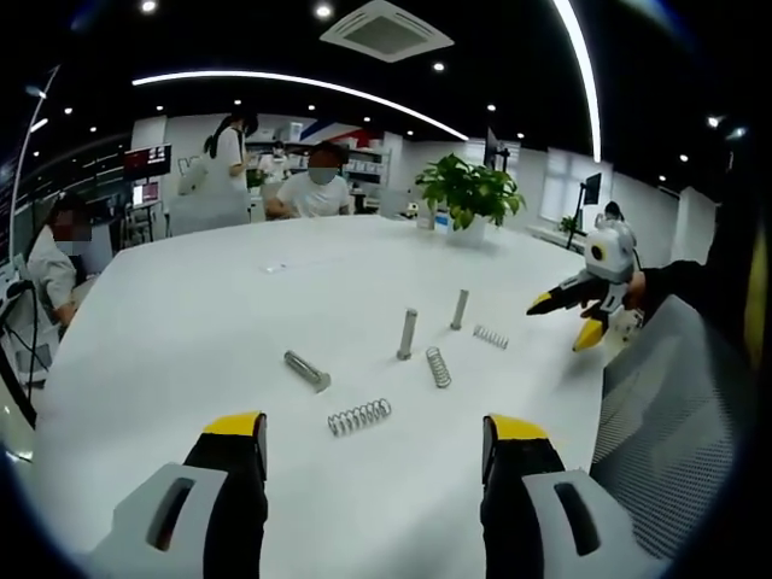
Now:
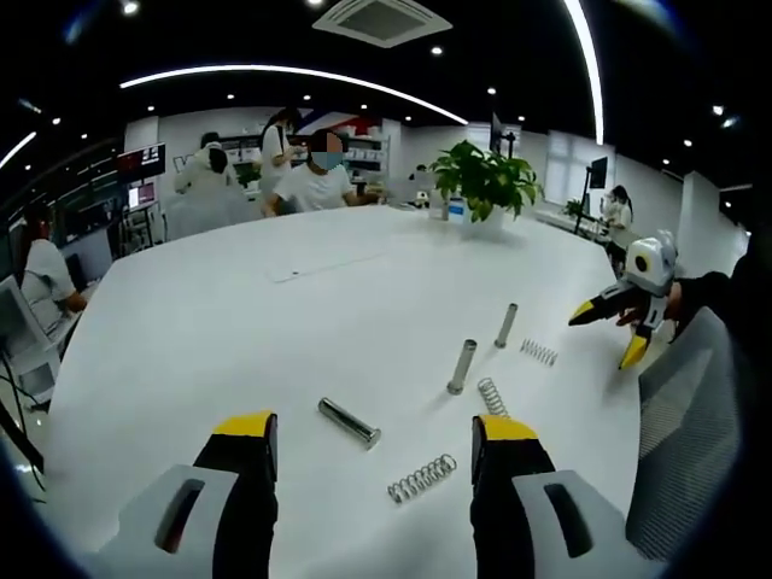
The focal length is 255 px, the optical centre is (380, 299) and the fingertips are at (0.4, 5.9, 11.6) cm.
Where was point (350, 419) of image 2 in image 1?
[306, 365]
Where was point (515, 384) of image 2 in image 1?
[465, 358]
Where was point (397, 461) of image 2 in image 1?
[341, 402]
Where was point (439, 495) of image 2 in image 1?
[373, 432]
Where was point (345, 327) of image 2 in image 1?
[318, 307]
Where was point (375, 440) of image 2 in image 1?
[325, 384]
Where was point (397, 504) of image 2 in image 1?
[335, 435]
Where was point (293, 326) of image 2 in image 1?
[274, 305]
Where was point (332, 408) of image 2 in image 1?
[294, 357]
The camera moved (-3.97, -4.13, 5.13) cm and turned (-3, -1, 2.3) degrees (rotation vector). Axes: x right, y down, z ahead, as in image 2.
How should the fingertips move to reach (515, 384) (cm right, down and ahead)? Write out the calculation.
Same point in image 1: (465, 358)
Lens distortion: too large to triangulate
Depth by eye ≈ 23.8 cm
Right of the camera ≈ 14.7 cm
Down from the camera ≈ 9.1 cm
Offset = (right, down, depth) - fingertips = (14.7, 9.1, 23.8) - (0.4, 5.9, 11.6) = (14.3, 3.2, 12.2) cm
If I closed now, would that point be between the fingertips? no
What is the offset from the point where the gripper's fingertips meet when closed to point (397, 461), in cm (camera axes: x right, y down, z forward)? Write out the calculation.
Same point in image 1: (341, 402)
Lens distortion: too large to triangulate
Depth by eye ≈ 16.6 cm
Right of the camera ≈ 1.3 cm
Down from the camera ≈ 12.3 cm
Offset = (right, down, depth) - fingertips = (1.3, 12.3, 16.6) - (0.4, 5.9, 11.6) = (0.9, 6.4, 5.0) cm
If I closed now, would that point be between the fingertips? no
